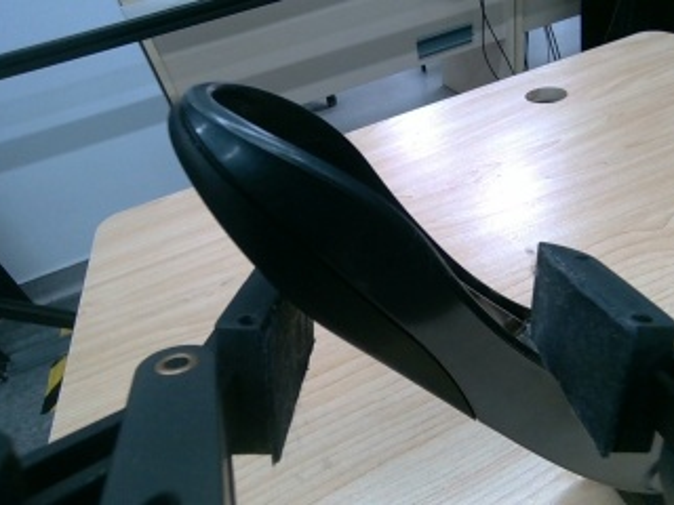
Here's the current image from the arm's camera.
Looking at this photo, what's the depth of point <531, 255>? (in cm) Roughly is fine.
34cm
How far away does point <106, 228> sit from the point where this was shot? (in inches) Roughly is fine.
21in
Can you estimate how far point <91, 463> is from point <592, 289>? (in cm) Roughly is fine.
8cm
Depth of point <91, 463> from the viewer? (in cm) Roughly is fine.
7cm
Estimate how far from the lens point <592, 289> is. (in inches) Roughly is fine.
3in
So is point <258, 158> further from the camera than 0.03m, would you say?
Yes
